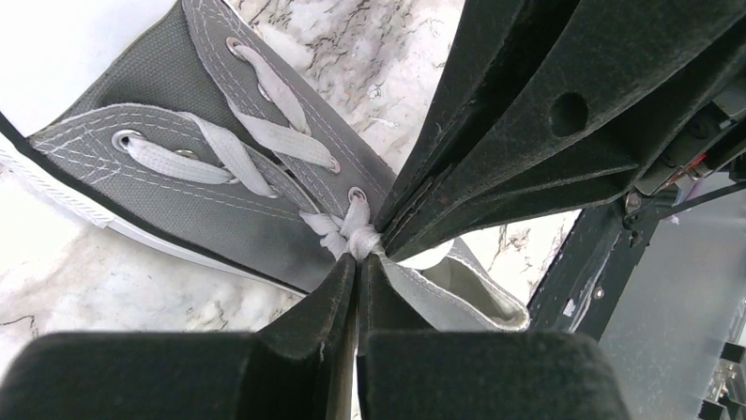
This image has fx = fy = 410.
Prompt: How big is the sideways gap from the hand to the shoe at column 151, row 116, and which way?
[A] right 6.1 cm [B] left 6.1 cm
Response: B

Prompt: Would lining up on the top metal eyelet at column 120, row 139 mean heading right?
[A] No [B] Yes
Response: A

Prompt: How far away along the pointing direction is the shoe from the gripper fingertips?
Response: 1.9 cm.

